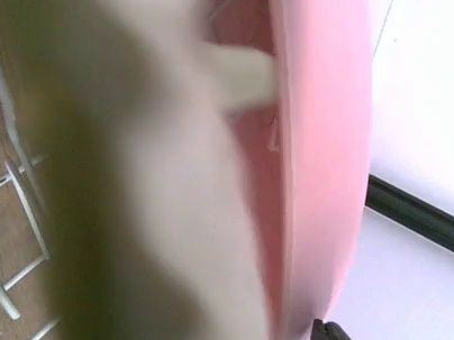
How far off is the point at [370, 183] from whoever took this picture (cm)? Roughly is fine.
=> 55 cm
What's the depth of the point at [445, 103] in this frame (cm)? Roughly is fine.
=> 47 cm
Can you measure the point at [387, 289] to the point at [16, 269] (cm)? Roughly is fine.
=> 38 cm
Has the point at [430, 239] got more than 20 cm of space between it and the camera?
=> yes
